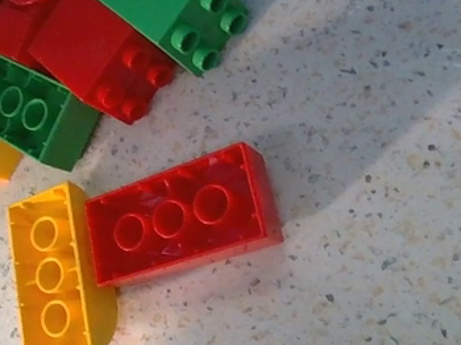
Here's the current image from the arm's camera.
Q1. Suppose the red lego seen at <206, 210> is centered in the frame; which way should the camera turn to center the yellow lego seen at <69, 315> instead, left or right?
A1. Left.

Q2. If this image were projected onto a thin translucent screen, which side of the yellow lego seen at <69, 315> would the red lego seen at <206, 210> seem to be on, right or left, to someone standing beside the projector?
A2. Right.

